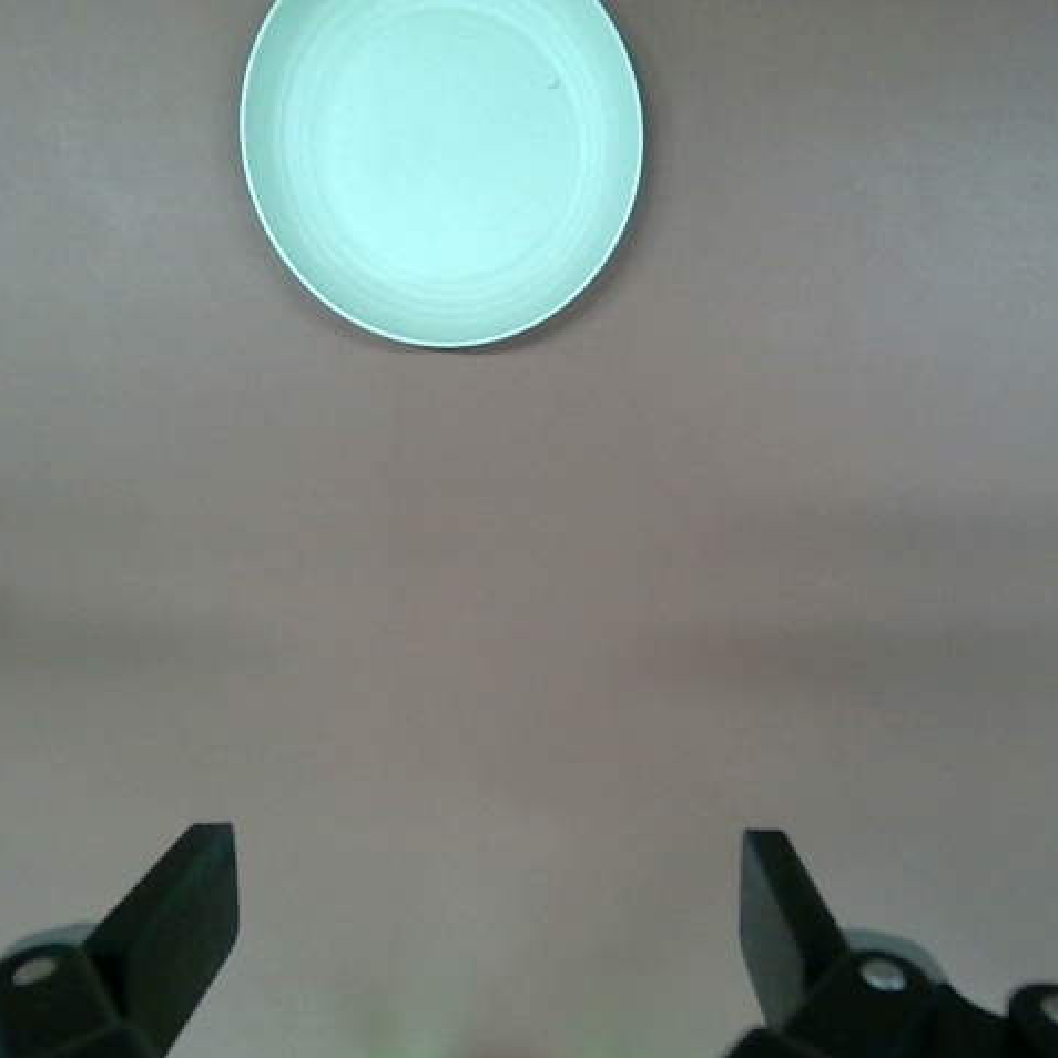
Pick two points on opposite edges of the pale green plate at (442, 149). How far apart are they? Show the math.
Physical span ~ 22.5 cm
Edge pixels: (247, 174), (639, 174)
Apparent span = 639 - 247 = 392 px
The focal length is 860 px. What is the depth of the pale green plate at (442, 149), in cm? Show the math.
Distance from the camera = focal length * physical span / apparent span = 860 * 22.5 / 392 = 49.4 cm
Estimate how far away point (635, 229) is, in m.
0.52
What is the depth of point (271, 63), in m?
0.48
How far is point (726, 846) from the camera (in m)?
0.62
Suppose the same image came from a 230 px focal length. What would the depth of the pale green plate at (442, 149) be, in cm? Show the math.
Distance from the camera = focal length * physical span / apparent span = 230 * 22.5 / 392 = 13.2 cm
